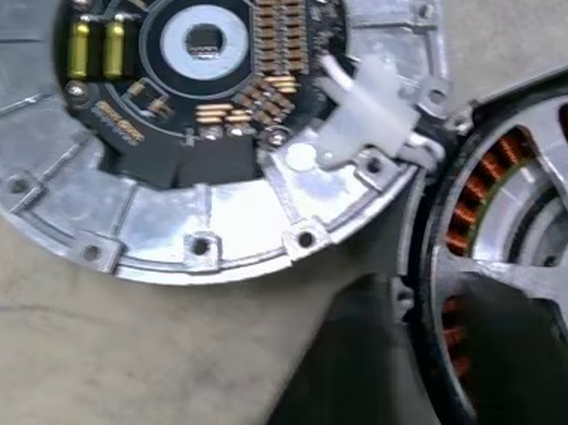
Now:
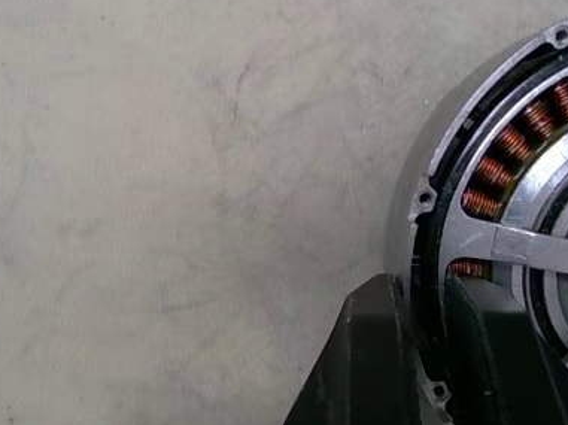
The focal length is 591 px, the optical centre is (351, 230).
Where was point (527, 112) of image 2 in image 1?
moved
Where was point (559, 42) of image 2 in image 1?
moved
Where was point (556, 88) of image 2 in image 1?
moved
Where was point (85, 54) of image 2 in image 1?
out of view
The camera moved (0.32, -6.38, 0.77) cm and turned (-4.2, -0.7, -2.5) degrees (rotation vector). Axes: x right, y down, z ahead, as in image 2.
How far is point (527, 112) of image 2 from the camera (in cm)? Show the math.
In image 1: it moved, so can't triangulate
Estimated depth ≈ 10.0 cm
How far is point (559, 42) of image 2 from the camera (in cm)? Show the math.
In image 1: it moved, so can't triangulate
Estimated depth ≈ 9.8 cm
